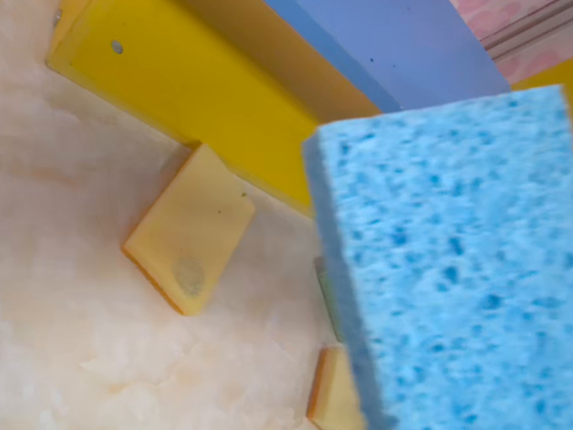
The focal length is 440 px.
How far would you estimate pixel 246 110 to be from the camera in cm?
42.3

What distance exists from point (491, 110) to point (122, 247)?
221 millimetres

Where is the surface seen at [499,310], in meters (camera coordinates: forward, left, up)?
(0.134, -0.055, -0.025)

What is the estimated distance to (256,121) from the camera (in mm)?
430

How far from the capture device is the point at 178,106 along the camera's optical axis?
0.352m

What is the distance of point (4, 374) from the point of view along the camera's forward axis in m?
0.205

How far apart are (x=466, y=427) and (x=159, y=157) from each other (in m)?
0.276

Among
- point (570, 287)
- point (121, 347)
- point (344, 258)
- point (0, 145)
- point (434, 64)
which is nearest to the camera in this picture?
point (344, 258)

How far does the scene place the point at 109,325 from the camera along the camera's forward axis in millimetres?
264

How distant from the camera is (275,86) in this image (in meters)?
0.471

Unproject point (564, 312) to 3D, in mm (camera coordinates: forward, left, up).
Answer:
(141, -74, -26)

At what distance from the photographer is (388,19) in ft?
1.182

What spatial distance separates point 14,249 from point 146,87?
15.7 cm

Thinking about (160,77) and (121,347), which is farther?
(160,77)

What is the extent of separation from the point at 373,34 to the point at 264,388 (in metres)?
0.259

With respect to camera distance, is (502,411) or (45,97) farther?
(45,97)

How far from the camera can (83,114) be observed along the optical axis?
0.292 meters

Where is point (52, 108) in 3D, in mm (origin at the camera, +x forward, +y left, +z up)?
(273, 156, 67)

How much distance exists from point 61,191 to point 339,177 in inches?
8.22

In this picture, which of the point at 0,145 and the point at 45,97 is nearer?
the point at 0,145

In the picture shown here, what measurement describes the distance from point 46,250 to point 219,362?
154mm

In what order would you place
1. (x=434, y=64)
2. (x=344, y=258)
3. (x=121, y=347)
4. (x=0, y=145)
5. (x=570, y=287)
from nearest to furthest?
(x=344, y=258), (x=570, y=287), (x=0, y=145), (x=121, y=347), (x=434, y=64)

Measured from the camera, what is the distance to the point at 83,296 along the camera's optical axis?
0.254 metres
